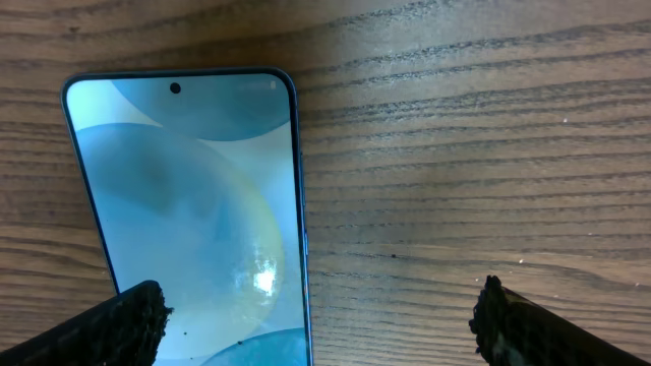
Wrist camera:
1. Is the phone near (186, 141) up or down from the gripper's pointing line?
Up.
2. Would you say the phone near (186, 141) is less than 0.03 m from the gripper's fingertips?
No.
